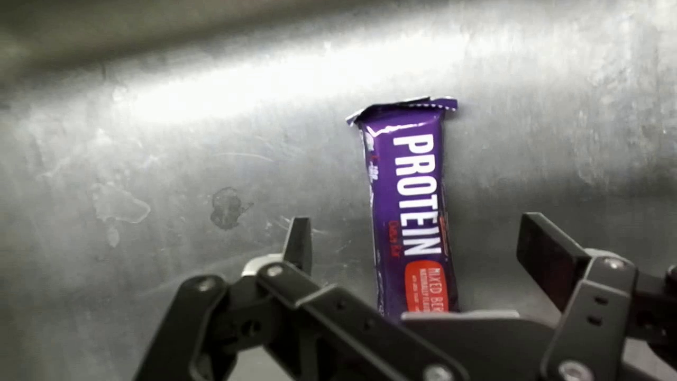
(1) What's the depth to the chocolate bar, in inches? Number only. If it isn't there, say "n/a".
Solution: 7.0
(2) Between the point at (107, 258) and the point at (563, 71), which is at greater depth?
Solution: point at (107, 258)
